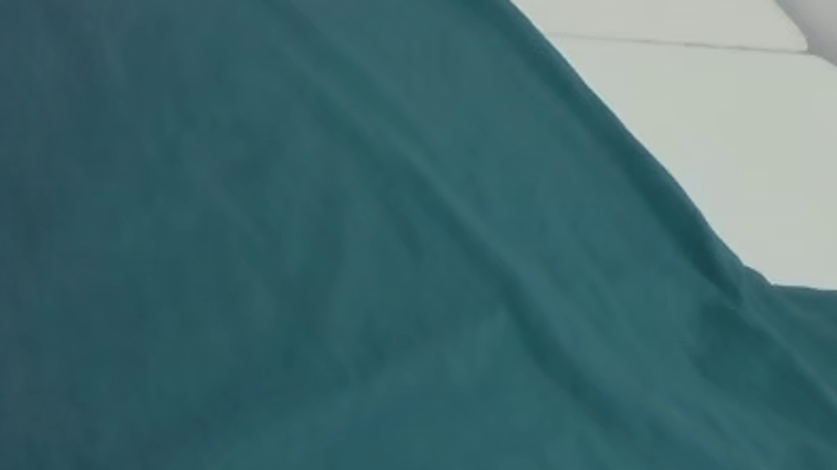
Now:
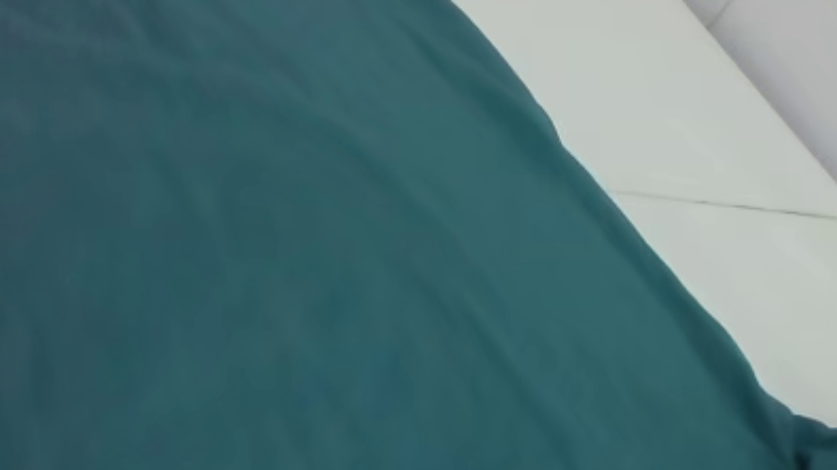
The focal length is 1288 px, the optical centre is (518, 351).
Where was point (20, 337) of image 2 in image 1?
out of view
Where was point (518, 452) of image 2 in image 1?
[459, 306]
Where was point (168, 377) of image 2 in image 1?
[84, 247]
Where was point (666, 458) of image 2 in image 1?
[613, 304]
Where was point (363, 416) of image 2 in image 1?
[295, 277]
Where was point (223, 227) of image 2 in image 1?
[135, 89]
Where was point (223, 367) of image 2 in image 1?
[143, 234]
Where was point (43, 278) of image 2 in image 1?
out of view
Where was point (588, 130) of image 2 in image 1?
out of view
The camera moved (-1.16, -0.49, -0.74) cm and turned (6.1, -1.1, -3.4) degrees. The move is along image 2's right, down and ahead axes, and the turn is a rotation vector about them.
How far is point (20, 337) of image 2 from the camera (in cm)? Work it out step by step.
In image 1: out of view, so can't triangulate
Depth ≈ 33.7 cm
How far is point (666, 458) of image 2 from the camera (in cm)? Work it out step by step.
In image 1: (613, 304)
Lens distortion: small
With the camera's turn undone = (613, 304) rotated by (-6.1, 1.1, 3.4) degrees = (637, 448)
Shift in x = 637 - 666 = -29 px
Pixels from centre = 637 - 518 = 119 px
Depth = (focal length · move right - pixels from centre · move ahead) / shift = (1288 · (-1.16) - 119 · (-0.74)) / (-29) = (-1494.08 - (-88.06)) / (-29) = -1406.02 / (-29) = 48.5 cm
